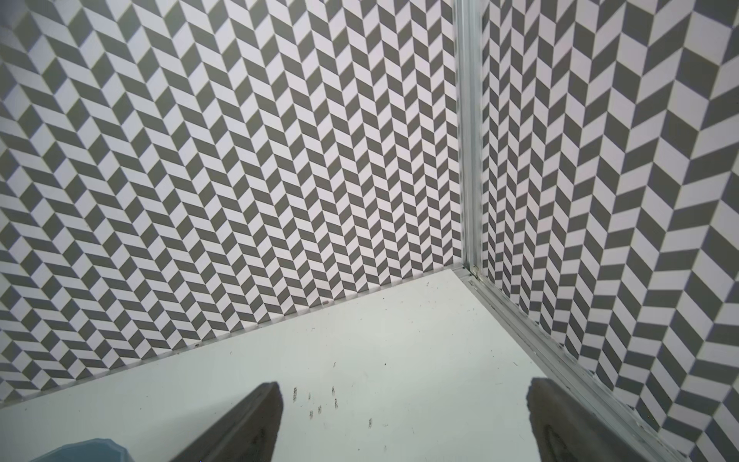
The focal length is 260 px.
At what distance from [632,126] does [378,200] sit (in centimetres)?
35.0

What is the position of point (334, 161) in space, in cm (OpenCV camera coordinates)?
(-8.7, -12.7, 44.3)

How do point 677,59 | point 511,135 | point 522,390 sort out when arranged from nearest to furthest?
1. point 677,59
2. point 522,390
3. point 511,135

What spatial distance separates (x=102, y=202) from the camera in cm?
37.2

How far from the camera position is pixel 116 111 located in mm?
346

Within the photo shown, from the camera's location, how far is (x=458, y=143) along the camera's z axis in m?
0.489

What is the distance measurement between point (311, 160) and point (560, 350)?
0.458 metres

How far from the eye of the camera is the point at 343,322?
446 millimetres

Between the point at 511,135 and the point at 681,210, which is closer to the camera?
the point at 681,210

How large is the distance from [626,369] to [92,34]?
0.742m

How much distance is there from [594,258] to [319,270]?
42.3 cm

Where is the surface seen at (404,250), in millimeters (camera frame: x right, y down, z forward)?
(40, 19, 537)

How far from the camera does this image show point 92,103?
1.106ft

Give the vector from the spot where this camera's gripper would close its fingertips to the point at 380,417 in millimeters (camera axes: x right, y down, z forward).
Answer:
(-8, 138, 200)

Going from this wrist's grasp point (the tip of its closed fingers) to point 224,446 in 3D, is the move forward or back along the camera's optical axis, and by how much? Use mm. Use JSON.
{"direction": "back", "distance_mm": 26}

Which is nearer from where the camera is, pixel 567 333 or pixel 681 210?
pixel 681 210

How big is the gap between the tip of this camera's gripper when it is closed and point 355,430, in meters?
0.244

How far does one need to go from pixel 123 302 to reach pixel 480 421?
0.555m

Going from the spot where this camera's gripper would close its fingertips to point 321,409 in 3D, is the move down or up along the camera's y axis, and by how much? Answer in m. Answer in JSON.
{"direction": "down", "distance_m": 0.142}

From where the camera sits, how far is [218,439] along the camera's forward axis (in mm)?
72

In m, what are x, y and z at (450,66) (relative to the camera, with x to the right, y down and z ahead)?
(0.112, -0.281, 0.447)

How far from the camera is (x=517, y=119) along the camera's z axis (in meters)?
0.387

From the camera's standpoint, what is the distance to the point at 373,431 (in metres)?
0.284

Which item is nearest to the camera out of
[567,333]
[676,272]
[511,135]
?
[676,272]

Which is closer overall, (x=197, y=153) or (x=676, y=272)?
(x=676, y=272)

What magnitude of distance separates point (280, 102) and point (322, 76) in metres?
0.075

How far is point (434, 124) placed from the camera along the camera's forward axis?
0.472 m
